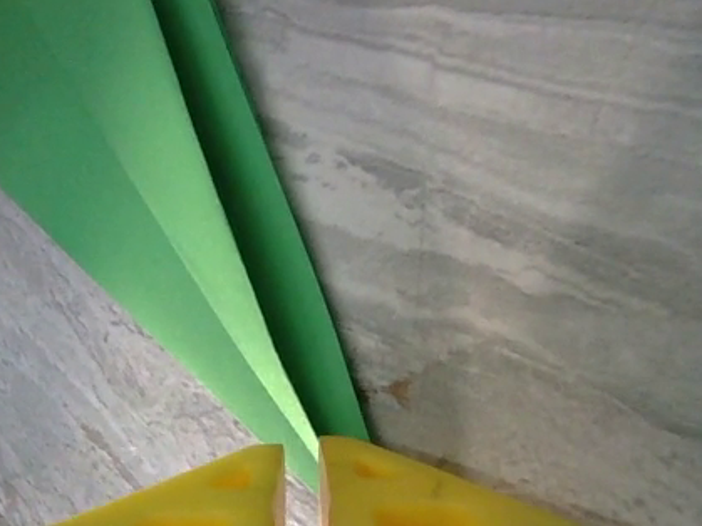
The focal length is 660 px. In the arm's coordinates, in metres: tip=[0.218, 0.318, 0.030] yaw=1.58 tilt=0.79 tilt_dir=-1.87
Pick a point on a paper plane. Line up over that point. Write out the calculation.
Paper plane: pixel (76, 108)
Going straight down, the gripper lands at: (353, 440)
Offset right in the image ~ -0.068 m
Offset up in the image ~ 0.050 m
Image right, in the arm's axes = (cos(yaw), sin(yaw)) = (cos(1.58), sin(1.58)) = (-0.009, 1.000)
Image up, in the arm's axes = (-sin(yaw), cos(yaw)) = (-1.000, -0.009)
Move = offset right * image right + offset up * image up = -0.068 * (-0.009, 1.000) + 0.050 * (-1.000, -0.009) = (-0.049, -0.068) m
New position = tip + move = (0.218, 0.318) + (-0.049, -0.068) = (0.169, 0.250) m
Length of the move = sqrt((-0.049)**2 + (-0.068)**2) = 0.084 m
Lined up before the move (within 0.02 m)? 0.084 >= 0.02, so no
